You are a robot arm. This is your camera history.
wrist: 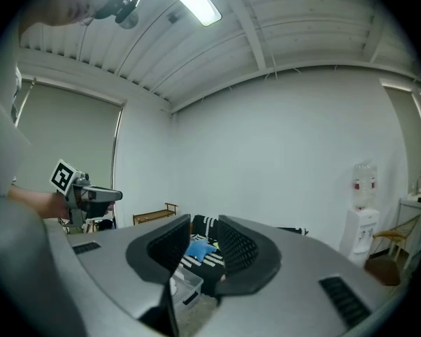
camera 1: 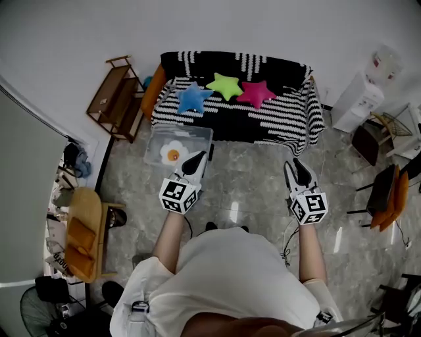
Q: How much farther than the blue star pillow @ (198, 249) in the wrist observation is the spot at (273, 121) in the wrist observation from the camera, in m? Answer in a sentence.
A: Along the optical axis, the spot at (273, 121) in the wrist observation is offset behind the blue star pillow @ (198, 249) in the wrist observation by 0.17 metres.
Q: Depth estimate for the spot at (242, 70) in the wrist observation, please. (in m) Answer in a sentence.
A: From where the picture was taken, the spot at (242, 70) in the wrist observation is about 1.19 metres away.
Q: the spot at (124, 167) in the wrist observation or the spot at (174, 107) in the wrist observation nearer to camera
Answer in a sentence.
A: Comparing how far the spot at (124, 167) in the wrist observation and the spot at (174, 107) in the wrist observation are from the camera, the nearer is the spot at (124, 167) in the wrist observation.
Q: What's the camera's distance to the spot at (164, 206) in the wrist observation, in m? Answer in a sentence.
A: Measured from the camera, the spot at (164, 206) in the wrist observation is 1.90 metres away.
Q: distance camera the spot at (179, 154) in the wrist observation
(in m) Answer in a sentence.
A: Seen from the camera, the spot at (179, 154) in the wrist observation lies at a depth of 2.00 metres.
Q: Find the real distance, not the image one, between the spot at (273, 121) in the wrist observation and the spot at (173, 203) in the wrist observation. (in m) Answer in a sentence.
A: The spot at (173, 203) in the wrist observation lies at a distance from the spot at (273, 121) in the wrist observation of about 2.21 metres.
